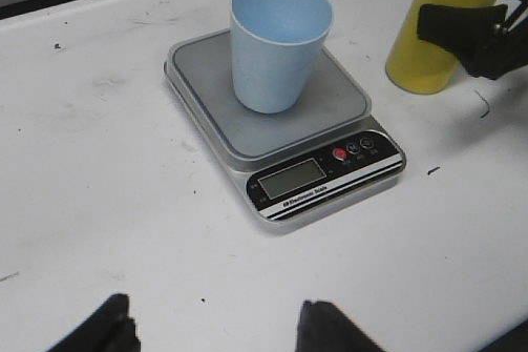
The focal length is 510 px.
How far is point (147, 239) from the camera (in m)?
0.401
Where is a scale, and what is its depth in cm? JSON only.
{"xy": [302, 162], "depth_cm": 42.7}
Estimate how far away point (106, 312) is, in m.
0.107
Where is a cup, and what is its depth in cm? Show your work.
Location: (281, 23)
Opposite edges: (231, 49), (320, 49)
Size in pixels = 320 - 231 = 89 px
Physical size ≈ 6.6 cm
Depth = focal length · physical size / size in pixels = 510 · 6.6 / 89 = 37.8 cm
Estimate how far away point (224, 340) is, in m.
0.362
